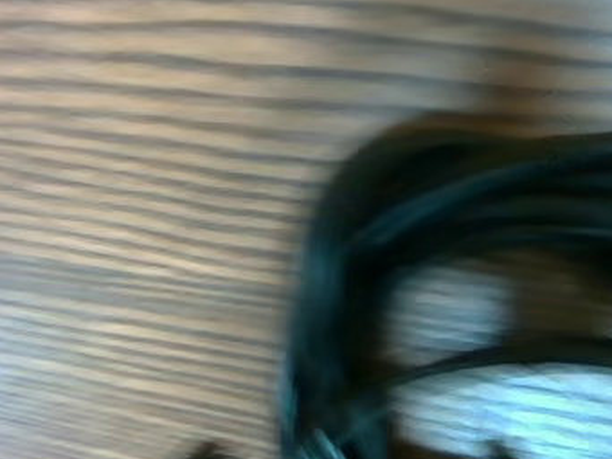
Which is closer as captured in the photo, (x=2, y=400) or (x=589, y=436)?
(x=589, y=436)

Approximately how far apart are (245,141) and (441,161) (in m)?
0.039

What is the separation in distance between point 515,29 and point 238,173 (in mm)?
59

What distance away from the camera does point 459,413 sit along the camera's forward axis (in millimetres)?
115

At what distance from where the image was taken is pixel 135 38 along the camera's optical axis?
4.78 inches

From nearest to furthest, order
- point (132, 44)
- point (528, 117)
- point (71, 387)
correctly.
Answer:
point (528, 117) < point (132, 44) < point (71, 387)

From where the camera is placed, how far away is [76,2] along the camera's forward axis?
0.408ft

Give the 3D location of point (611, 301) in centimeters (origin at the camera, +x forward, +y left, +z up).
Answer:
(9.9, -5.4, -1.3)

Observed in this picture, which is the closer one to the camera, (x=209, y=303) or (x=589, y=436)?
(x=589, y=436)

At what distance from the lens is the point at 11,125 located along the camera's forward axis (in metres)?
0.138

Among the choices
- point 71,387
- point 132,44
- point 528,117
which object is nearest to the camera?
point 528,117

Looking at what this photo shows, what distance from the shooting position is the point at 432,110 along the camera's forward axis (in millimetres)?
104

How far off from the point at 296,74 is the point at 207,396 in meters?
0.076

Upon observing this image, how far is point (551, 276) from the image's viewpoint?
101 mm

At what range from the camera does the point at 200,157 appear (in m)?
0.123

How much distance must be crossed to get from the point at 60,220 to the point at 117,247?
0.016 metres

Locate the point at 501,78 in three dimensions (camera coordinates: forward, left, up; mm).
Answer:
(99, -33, 26)

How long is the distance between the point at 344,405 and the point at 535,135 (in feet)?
0.217

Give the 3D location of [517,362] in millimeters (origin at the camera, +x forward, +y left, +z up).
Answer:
(108, -41, -25)

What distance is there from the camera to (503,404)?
0.111m

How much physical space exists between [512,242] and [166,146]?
2.83 inches

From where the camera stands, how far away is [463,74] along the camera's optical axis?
0.331 ft

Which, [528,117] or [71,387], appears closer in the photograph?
[528,117]
